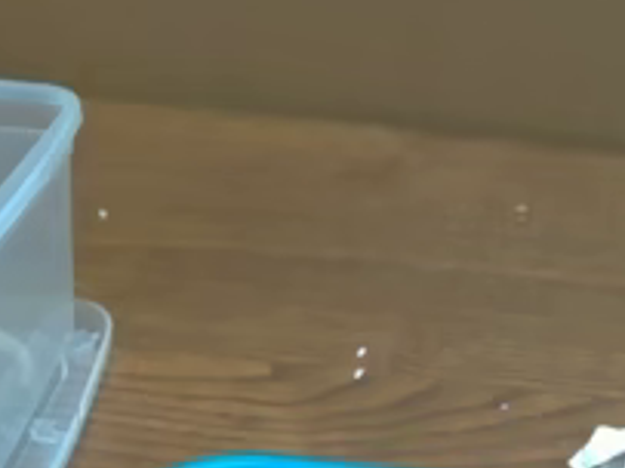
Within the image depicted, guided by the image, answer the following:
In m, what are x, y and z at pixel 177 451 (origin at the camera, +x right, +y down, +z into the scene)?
(-0.047, 0.077, 0.363)

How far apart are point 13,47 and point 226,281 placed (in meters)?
0.278

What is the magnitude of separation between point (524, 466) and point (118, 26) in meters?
0.397

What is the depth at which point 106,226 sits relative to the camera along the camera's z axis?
508 millimetres

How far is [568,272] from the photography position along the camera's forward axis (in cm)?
47.3

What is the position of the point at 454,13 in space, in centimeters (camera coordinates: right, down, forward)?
(8.4, -12.8, 58.0)

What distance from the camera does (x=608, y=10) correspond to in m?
0.560

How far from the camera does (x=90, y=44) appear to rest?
2.101 feet

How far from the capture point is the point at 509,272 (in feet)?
1.550

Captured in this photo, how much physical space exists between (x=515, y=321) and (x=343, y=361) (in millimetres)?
82

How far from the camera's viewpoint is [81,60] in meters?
0.647

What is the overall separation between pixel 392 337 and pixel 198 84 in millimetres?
272

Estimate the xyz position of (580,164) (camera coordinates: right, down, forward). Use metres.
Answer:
(0.160, -0.041, 0.580)

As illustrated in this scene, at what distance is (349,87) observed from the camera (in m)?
0.616

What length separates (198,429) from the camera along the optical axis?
373 mm

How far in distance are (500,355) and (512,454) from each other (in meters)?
0.063

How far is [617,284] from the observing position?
464 millimetres
